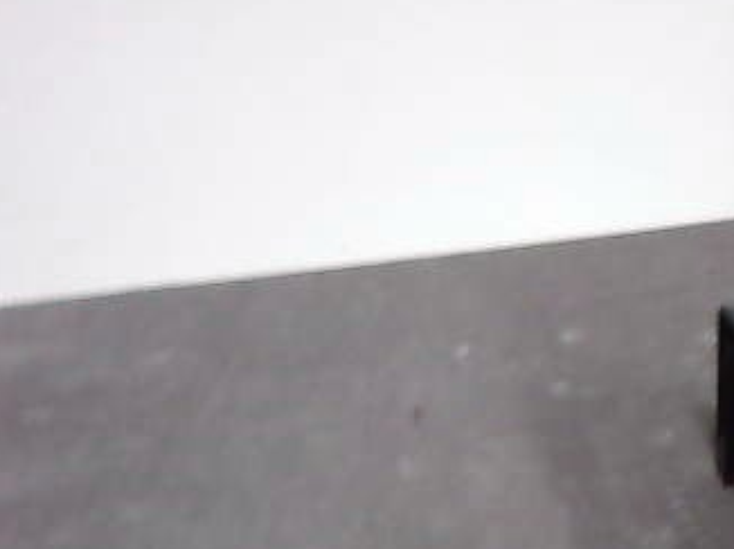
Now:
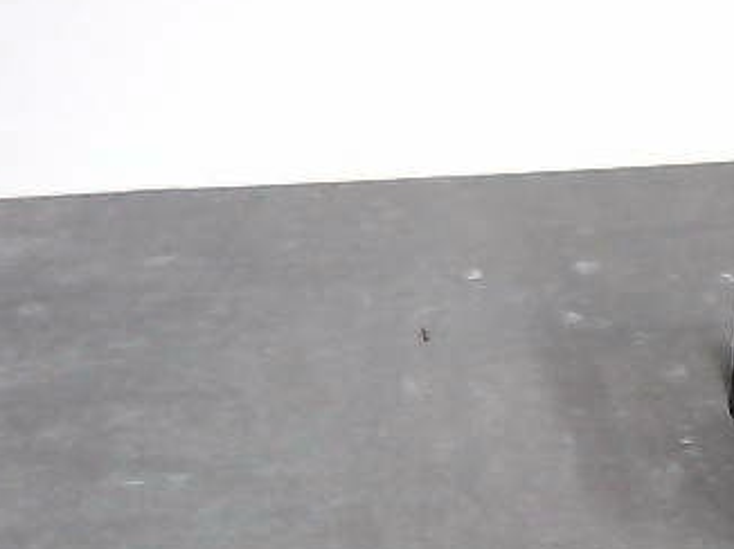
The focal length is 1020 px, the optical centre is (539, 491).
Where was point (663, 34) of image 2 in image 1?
[632, 109]
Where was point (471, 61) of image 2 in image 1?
[450, 146]
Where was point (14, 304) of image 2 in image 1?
[20, 409]
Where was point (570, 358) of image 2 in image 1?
[560, 429]
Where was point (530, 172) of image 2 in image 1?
[513, 246]
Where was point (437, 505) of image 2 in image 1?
out of view
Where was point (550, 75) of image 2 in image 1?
[526, 154]
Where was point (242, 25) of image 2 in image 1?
[227, 127]
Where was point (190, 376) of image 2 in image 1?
[192, 471]
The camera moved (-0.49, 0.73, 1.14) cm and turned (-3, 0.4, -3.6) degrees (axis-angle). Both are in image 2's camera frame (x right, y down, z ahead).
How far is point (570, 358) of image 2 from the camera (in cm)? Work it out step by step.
In image 1: (560, 429)
Lens distortion: small
Corrected for the turn = (560, 429) rotated by (3, -0.4, 3.6) degrees = (559, 376)
Parallax in y = 376 - 358 = 18 px
Pixels from centre = 376 - 491 = -115 px
Depth = (focal length × move down - pixels from centre × move ahead) / parallax = (1020 × 0.73 - (-115) × 1.14) / 18 = (744.6 - (-131.1)) / 18 = 875.7 / 18 = 48.7 cm
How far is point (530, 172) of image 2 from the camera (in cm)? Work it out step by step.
In image 1: (513, 246)
Lens distortion: small
Corrected for the turn = (513, 246) rotated by (3, -0.4, 3.6) degrees = (523, 187)
Parallax in y = 187 - 172 = 15 px
Pixels from centre = 187 - 491 = -304 px
Depth = (focal length × move down - pixels from centre × move ahead) / parallax = (1020 × 0.73 - (-304) × 1.14) / 15 = (744.6 - (-346.56)) / 15 = 1091.16 / 15 = 72.7 cm
